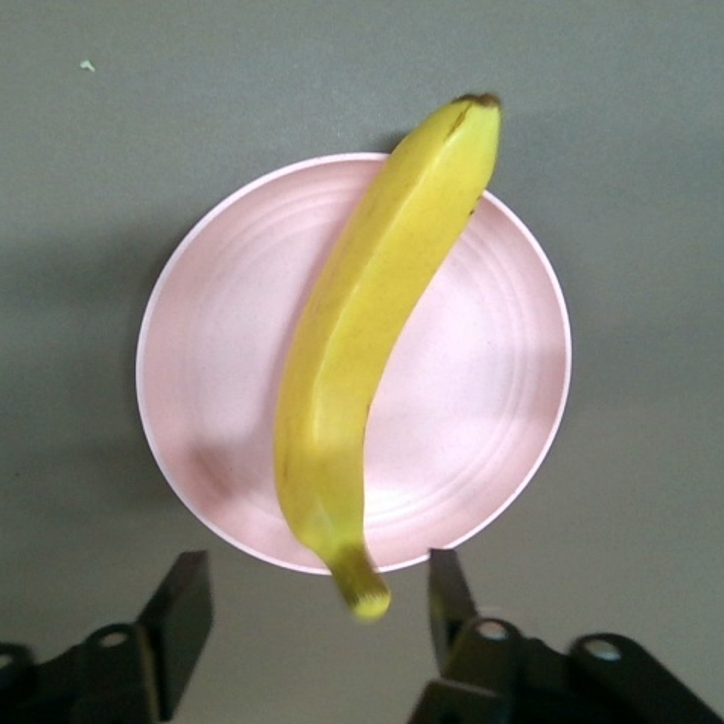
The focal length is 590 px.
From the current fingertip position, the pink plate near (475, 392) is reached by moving 7.1 cm right, 3.1 cm up and 12.6 cm forward.
